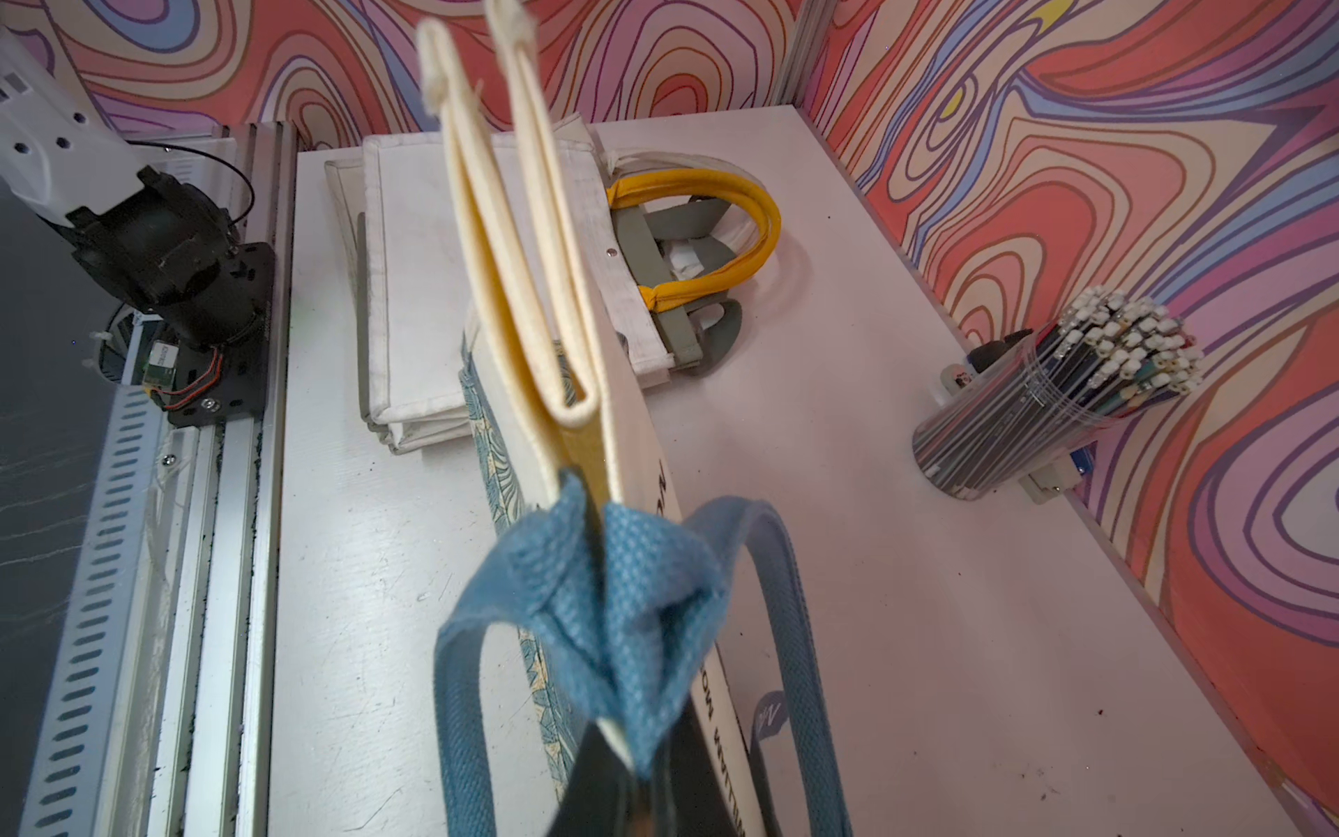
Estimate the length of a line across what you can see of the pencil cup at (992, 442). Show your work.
Actual size ≈ 13.7 cm
Edges: (939, 487), (1059, 388)
Size in pixels = √((1059 - 939)² + (487 - 388)²) = 156 px
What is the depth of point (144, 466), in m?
0.39
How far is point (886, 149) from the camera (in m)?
0.63
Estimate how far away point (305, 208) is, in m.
0.54
